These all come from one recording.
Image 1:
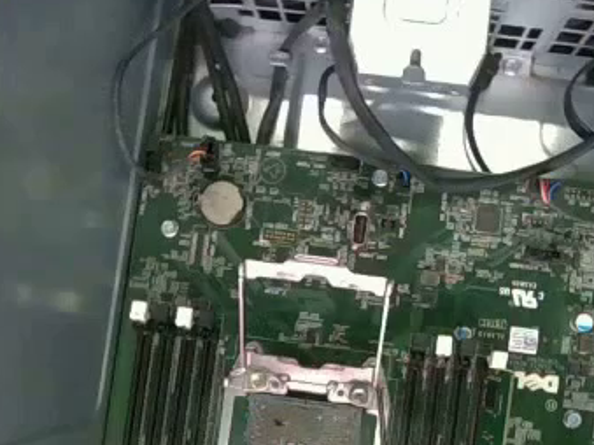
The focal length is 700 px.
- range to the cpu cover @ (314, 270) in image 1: 31.9cm
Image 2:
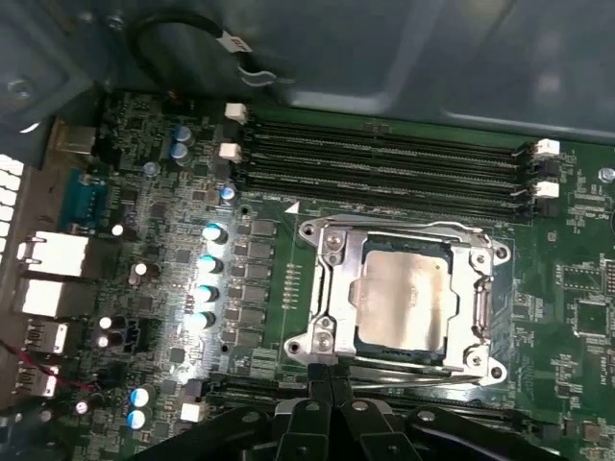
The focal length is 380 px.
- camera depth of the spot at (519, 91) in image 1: 33.7cm
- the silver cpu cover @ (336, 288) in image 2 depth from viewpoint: 17.5cm
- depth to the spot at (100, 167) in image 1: 29.3cm
